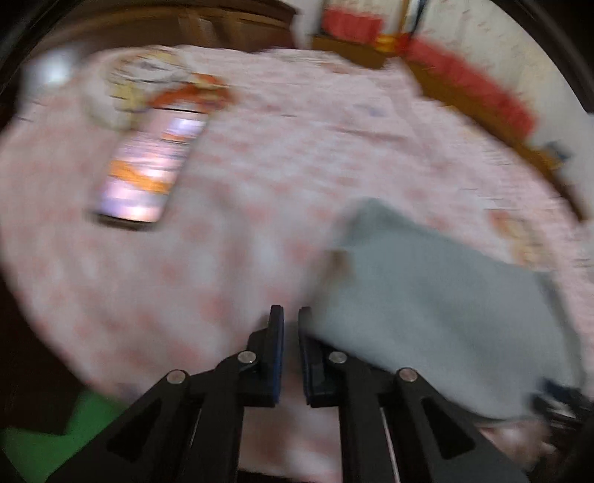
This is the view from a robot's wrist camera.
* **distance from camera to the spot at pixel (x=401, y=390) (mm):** 57
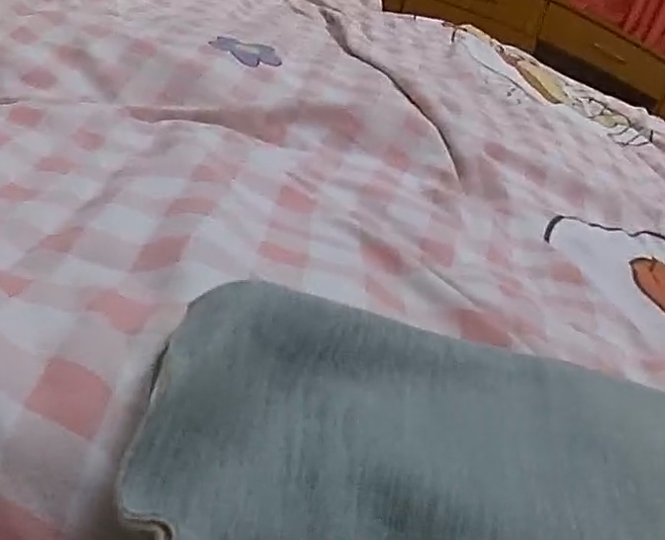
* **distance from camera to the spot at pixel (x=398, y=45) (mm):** 704
